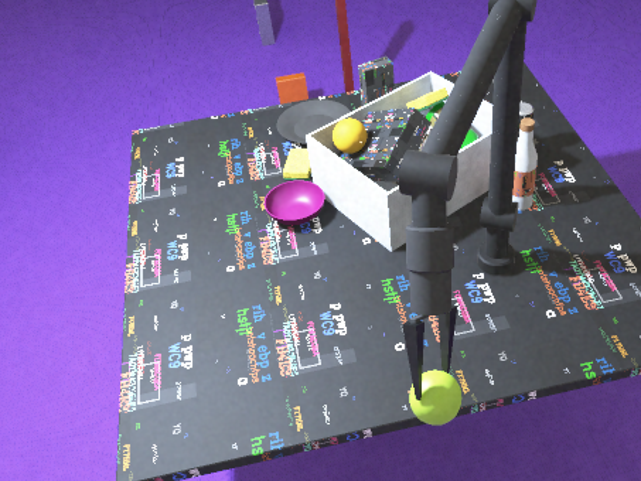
the bottle at (x=525, y=166) ↔ the box at (x=375, y=79) distance: 0.54 m.
Euclidean distance the spot at (x=508, y=377) to the sponge at (x=297, y=164): 0.80 m.
the bottle at (x=525, y=166) depth: 1.58 m.
spatial distance the plate at (x=309, y=118) to the spot at (x=304, y=102): 0.06 m.
the spot at (x=304, y=102) camera depth: 2.07 m.
the plate at (x=309, y=118) depth from viewpoint: 2.04 m.
the box at (x=375, y=79) range from camera: 1.92 m.
the sponge at (x=297, y=164) depth estimate: 1.85 m.
